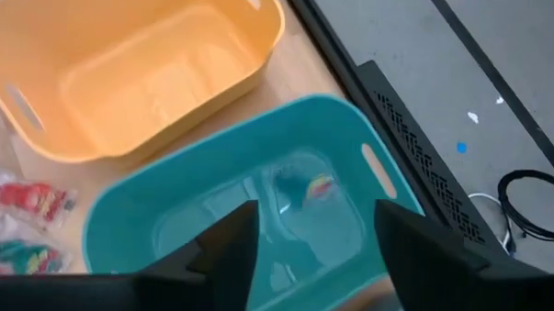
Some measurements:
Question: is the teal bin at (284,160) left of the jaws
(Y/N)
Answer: Y.

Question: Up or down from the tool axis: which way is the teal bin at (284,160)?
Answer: down

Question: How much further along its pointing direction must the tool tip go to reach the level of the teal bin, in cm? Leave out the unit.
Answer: 16.5

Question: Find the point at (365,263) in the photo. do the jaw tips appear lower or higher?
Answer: Higher.

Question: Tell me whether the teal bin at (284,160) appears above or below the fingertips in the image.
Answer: Above.

